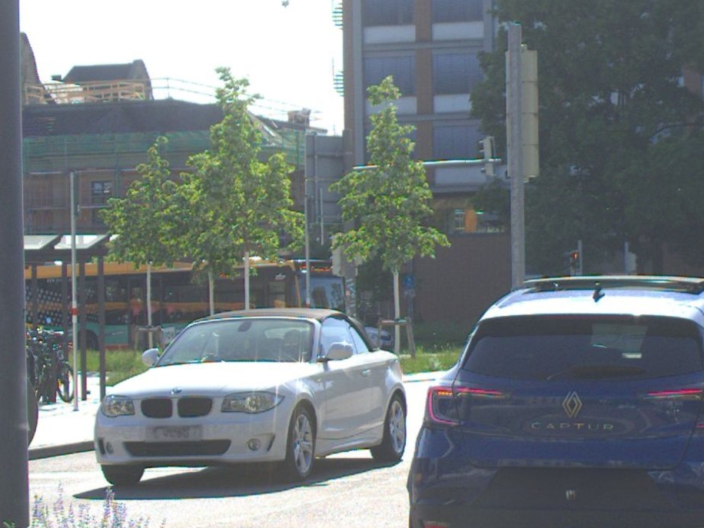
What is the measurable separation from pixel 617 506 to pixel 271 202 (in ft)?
124

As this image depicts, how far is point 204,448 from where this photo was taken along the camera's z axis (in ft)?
70.0

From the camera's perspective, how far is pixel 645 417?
12.1 meters

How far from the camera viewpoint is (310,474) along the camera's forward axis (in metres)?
21.3

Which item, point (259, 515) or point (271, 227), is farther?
point (271, 227)

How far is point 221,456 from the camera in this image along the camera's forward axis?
2107 centimetres

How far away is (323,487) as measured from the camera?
20.5m

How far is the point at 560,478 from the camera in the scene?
12.2 meters

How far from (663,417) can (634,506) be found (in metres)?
0.45

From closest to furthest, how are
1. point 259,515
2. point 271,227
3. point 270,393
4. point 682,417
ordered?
point 682,417 → point 259,515 → point 270,393 → point 271,227

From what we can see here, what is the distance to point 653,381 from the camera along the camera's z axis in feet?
40.3

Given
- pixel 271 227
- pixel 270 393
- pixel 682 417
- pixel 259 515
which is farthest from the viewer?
pixel 271 227

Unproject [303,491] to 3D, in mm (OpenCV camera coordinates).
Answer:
(-372, 1734, 20167)

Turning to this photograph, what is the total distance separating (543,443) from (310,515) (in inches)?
230

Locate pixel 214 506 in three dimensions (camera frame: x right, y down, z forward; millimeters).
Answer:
(-986, 1739, 18932)

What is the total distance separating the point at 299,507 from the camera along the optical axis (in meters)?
18.5

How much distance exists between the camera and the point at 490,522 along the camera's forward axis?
12.2 meters

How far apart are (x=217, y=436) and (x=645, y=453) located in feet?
30.3

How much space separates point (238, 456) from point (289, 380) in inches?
30.9

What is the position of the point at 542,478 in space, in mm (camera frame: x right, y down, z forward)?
(880, 983, 12164)

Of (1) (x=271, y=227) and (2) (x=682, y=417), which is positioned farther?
(1) (x=271, y=227)

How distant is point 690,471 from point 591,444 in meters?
0.47
